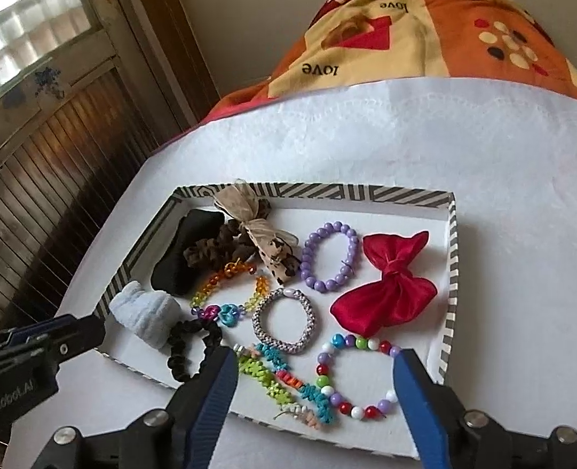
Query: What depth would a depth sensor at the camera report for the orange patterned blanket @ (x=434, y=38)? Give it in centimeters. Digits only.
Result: 41.5
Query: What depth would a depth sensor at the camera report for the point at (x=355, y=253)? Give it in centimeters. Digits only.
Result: 29.2
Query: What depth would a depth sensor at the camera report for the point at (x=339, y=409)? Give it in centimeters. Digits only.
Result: 20.4
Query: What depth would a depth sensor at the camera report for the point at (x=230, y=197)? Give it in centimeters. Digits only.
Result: 34.6
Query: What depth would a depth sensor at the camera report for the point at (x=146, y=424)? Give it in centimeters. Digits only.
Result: 7.0
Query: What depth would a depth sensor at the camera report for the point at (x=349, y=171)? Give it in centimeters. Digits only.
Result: 36.5
